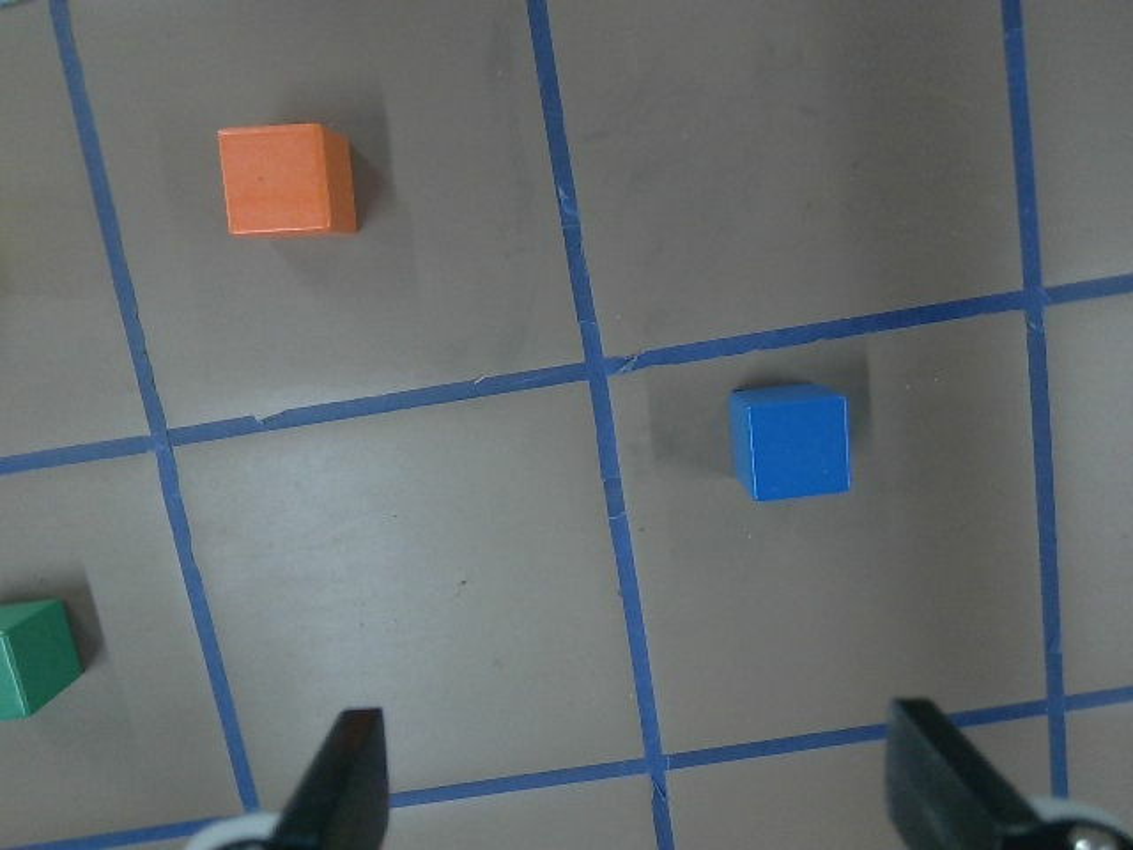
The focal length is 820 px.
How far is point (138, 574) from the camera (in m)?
0.474
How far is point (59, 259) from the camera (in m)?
0.442
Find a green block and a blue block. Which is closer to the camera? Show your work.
Green block: pixel (41, 664), depth ≈ 45.1 cm
Blue block: pixel (788, 429), depth ≈ 40.3 cm
Comparison: 40.3 < 45.1
Answer: blue block
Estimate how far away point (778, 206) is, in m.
0.433
